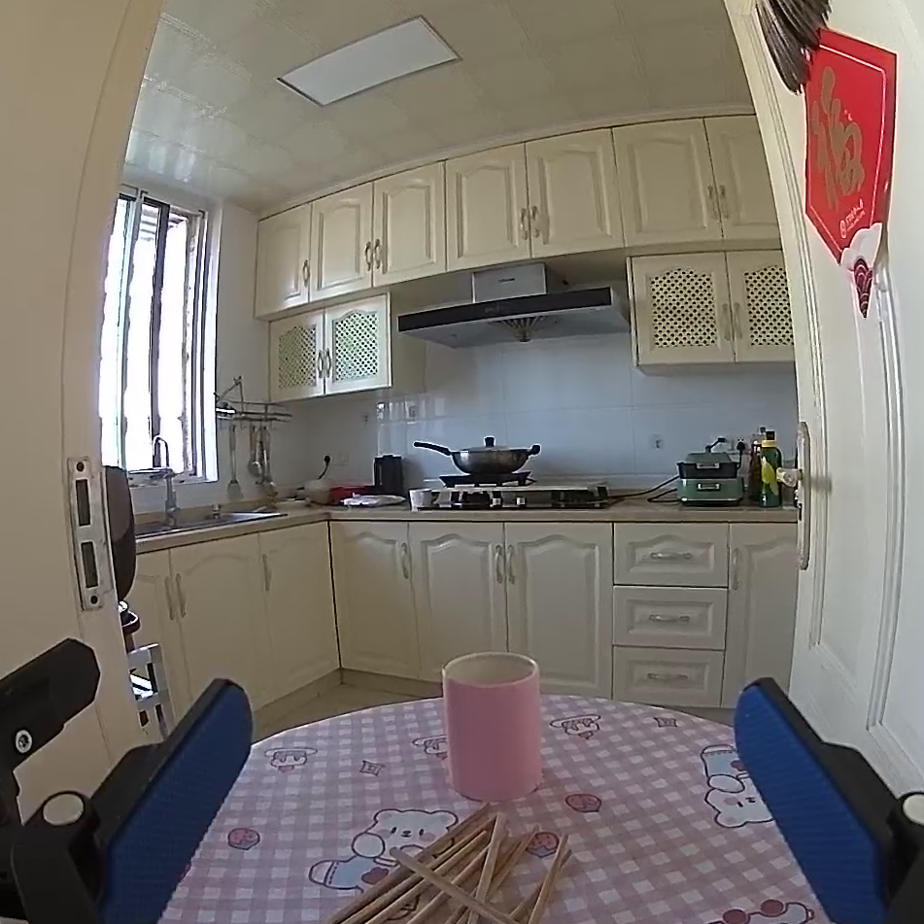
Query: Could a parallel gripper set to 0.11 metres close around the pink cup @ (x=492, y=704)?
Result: yep
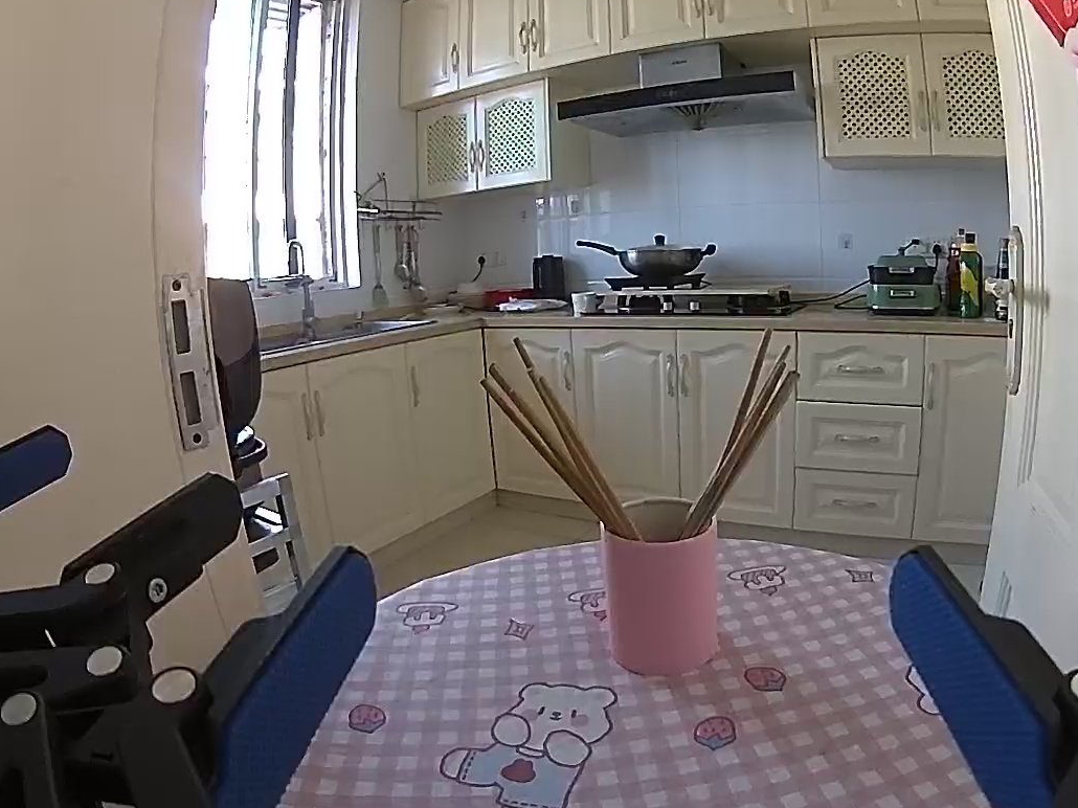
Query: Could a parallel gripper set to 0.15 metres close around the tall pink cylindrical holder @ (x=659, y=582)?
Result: yep
